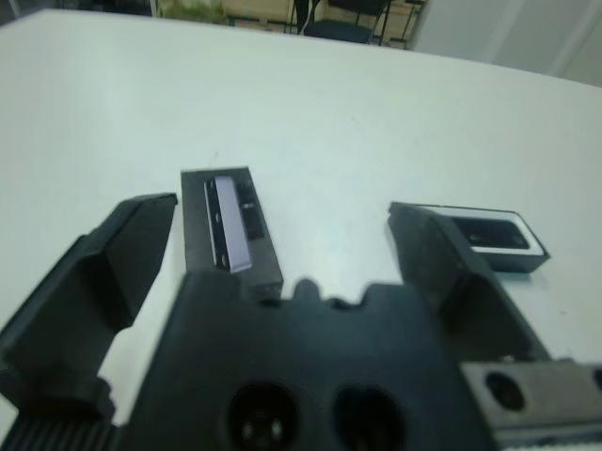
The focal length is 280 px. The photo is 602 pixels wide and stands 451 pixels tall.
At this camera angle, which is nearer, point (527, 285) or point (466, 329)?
point (466, 329)

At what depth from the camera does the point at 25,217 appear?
0.698ft

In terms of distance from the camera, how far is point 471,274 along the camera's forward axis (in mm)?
71

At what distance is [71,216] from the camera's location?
217mm

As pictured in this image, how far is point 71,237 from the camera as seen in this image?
0.672 feet

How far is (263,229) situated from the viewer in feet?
0.60

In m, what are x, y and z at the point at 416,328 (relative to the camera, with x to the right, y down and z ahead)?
(0.024, 0.018, 0.050)

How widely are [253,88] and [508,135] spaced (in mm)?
362

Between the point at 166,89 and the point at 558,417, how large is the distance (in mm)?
443

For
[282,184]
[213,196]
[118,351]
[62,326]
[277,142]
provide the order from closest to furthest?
[62,326]
[118,351]
[213,196]
[282,184]
[277,142]

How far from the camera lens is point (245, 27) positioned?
238.3 cm

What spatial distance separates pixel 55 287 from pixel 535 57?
127.37 inches

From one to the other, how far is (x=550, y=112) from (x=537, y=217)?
0.33 metres

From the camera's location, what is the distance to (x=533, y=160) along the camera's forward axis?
34.4 centimetres

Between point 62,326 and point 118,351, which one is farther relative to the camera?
point 118,351

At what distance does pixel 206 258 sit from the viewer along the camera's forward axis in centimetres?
16.6

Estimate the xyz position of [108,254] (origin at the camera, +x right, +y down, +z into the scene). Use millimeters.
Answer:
(-47, 7, 74)

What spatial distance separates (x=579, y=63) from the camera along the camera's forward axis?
77.23 inches

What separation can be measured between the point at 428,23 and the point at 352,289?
2.96 metres

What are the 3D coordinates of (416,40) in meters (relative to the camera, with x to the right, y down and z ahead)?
(1.142, -1.647, 2.428)

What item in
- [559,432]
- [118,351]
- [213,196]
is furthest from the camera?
[213,196]

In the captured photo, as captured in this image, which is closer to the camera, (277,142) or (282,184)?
(282,184)
